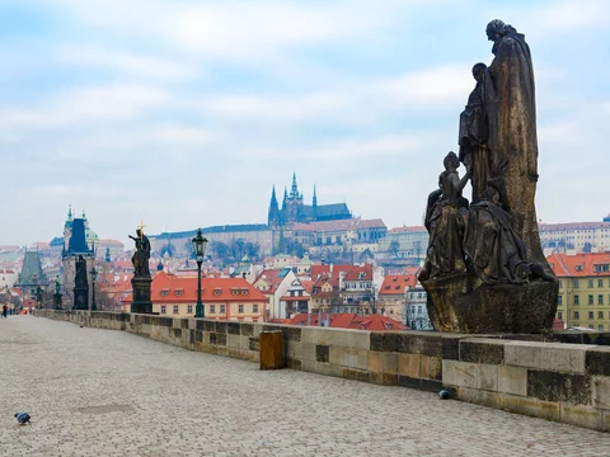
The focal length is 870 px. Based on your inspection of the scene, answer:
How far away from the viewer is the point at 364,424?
7.68 meters

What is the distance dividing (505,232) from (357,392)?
8.26ft

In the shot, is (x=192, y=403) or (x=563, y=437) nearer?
(x=563, y=437)

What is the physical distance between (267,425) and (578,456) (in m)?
2.80

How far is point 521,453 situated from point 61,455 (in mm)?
3401

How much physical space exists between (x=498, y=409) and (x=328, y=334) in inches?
170

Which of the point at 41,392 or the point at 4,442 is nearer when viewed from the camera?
the point at 4,442

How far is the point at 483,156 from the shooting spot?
1102cm

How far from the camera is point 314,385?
10998 mm

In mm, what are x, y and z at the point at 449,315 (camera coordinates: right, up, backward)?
(1684, -1016, -10148)

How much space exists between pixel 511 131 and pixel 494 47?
1.20 meters

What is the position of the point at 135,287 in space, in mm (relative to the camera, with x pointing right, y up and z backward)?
(-6611, -2303, -33860)

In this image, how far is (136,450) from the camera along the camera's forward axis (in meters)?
6.66

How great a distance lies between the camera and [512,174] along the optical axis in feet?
35.2

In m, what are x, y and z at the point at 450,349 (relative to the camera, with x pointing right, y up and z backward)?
(1.54, -1.28, -9.20)

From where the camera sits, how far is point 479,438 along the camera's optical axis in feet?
22.6

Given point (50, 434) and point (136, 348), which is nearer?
point (50, 434)

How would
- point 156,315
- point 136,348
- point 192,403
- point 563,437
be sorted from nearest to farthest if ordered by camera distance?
point 563,437, point 192,403, point 136,348, point 156,315

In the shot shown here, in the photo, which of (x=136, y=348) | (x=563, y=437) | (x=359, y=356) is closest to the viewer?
(x=563, y=437)

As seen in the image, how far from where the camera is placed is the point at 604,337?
10595 millimetres

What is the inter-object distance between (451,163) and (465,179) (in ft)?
1.02

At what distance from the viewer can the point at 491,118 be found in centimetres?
1095

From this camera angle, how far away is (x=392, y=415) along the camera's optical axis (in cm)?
813
